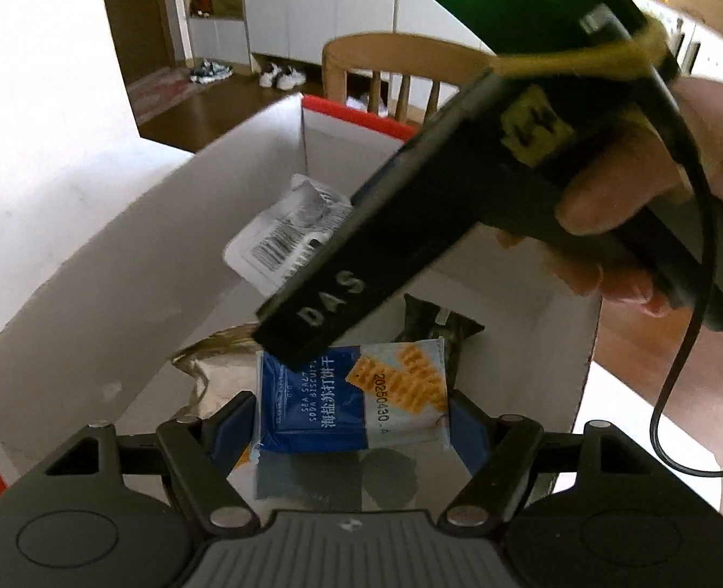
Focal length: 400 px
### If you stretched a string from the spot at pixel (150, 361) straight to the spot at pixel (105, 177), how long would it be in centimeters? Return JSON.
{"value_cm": 27.2}

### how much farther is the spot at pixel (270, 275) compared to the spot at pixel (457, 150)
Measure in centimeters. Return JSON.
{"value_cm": 10.0}

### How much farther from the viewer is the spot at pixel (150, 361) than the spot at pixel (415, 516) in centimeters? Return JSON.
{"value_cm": 16.7}

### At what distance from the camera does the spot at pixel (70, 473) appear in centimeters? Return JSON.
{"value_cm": 6.8}

